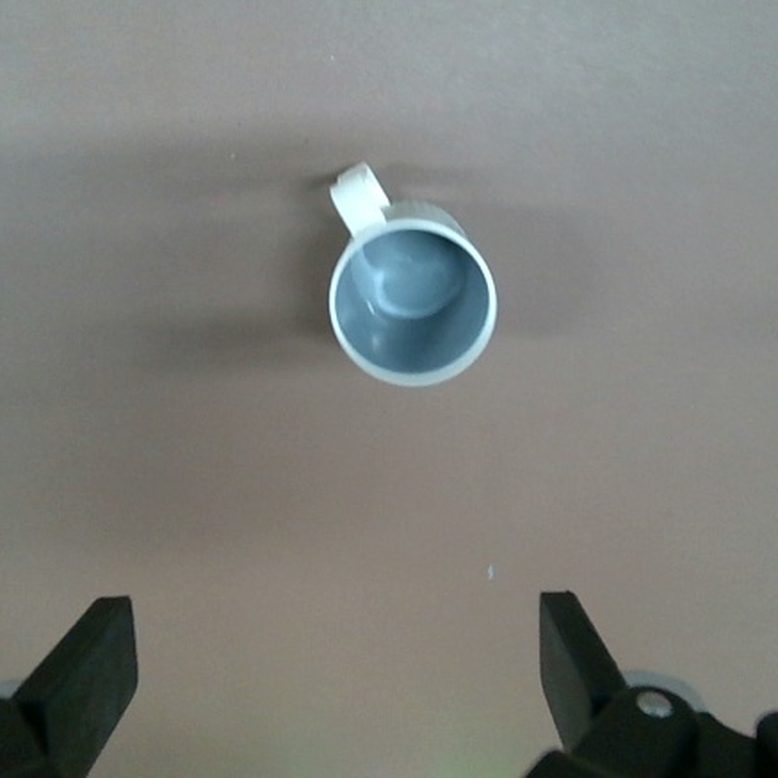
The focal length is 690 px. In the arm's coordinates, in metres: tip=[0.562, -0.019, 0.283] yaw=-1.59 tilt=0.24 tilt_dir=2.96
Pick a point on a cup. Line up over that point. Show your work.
Cup: at (410, 287)
Going straight down, the gripper lands at: (380, 291)
Gap right in the picture ~ 0.018 m
Gap up in the picture ~ 0.002 m
Picture right, in the arm's axes = (cos(yaw), sin(yaw)) = (cos(-1.59), sin(-1.59)) = (-0.019, -1.000)
Picture up, in the arm's axes = (-sin(yaw), cos(yaw)) = (1.000, -0.019)
Move = gap right * picture right + gap up * picture up = 0.018 * (-0.019, -1.000) + 0.002 * (1.000, -0.019) = (0.002, -0.018) m
Goal = tip + move = (0.562, -0.019) + (0.002, -0.018) = (0.564, -0.037) m
Length of the move = sqrt(0.002**2 + (-0.018)**2) = 0.018 m
Lined up already (within 0.02 m)? 0.018 < 0.02, so yes
